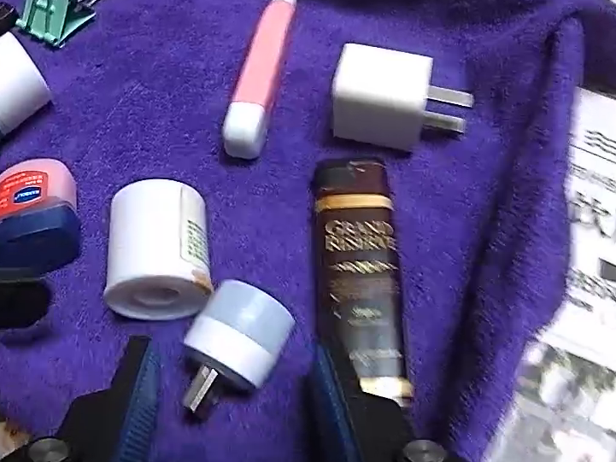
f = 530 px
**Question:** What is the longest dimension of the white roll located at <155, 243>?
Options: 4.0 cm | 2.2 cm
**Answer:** 4.0 cm

